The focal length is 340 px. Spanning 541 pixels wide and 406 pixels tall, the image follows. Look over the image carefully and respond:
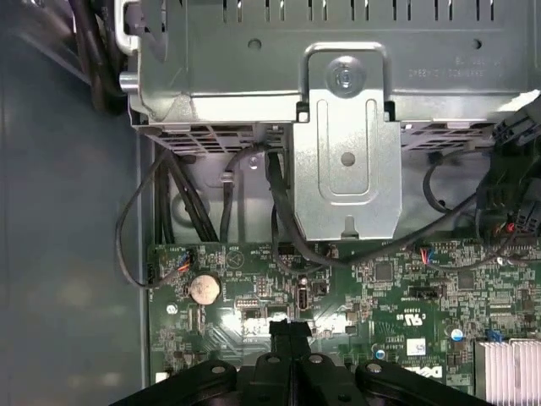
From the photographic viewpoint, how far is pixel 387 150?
15.1 centimetres

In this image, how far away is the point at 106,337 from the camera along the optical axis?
17.9 centimetres

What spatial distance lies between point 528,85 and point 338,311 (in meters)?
0.17

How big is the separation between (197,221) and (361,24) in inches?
6.35

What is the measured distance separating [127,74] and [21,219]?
0.228 ft

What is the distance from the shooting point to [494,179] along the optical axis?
0.587 feet

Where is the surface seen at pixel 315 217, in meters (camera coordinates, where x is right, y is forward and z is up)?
(0.020, 0.151, -0.005)

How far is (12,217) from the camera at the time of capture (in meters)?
0.11

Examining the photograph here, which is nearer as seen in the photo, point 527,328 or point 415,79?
point 415,79

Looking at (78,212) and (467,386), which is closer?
(78,212)

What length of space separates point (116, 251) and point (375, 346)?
184mm

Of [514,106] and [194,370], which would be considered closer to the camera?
[194,370]

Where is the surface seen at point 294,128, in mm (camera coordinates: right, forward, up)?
(11, 152, 36)

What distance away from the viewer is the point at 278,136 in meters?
0.18

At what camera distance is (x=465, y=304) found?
0.24 metres

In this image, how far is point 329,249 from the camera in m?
0.23

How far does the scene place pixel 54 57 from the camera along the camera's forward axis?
13.9cm

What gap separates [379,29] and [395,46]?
0.01 meters

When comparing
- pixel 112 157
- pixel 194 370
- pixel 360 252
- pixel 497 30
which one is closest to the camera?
pixel 194 370

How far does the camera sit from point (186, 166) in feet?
0.83

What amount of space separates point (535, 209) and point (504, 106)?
0.165 feet

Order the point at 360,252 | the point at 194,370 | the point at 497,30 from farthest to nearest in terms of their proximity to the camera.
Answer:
the point at 360,252, the point at 497,30, the point at 194,370

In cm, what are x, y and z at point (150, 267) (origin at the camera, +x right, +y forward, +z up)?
(-8.1, 22.6, -4.1)
